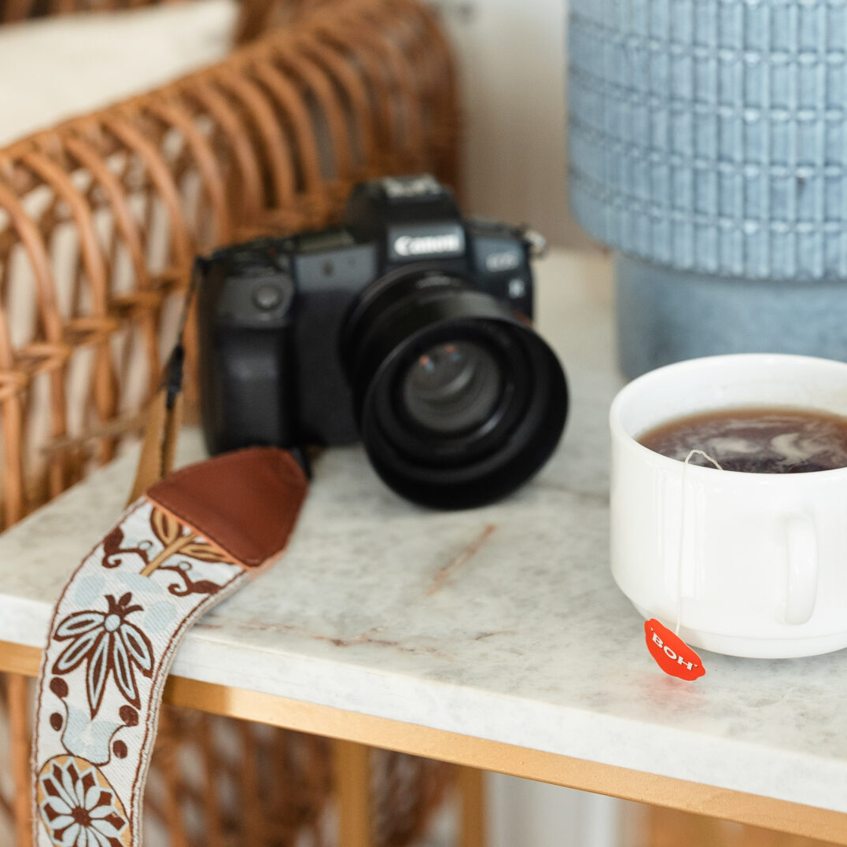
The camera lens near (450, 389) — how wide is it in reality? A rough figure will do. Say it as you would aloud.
Eight centimetres.
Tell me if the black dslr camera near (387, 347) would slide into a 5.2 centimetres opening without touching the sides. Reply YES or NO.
NO.
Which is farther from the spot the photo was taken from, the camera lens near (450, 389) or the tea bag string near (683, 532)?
The camera lens.
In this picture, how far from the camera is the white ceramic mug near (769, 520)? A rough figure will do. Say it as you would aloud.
Seventy-four centimetres.
